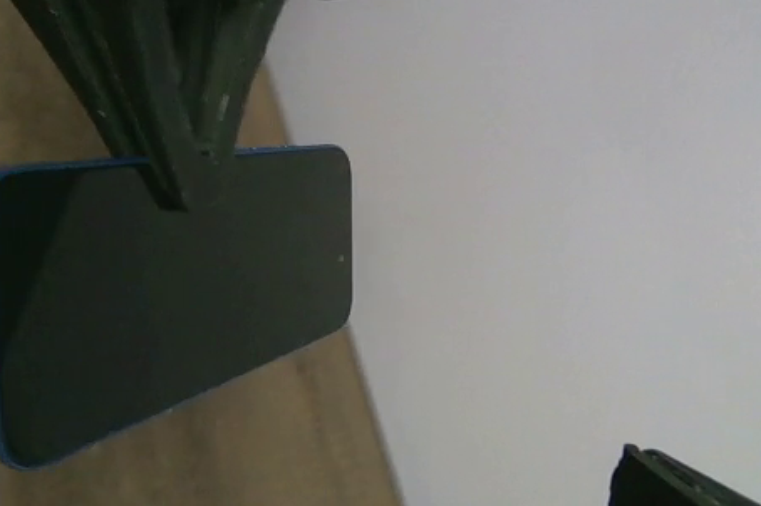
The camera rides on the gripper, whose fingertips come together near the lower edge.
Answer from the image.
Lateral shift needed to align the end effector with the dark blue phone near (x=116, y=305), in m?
0.047 meters to the left

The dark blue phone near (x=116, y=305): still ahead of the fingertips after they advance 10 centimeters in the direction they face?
no

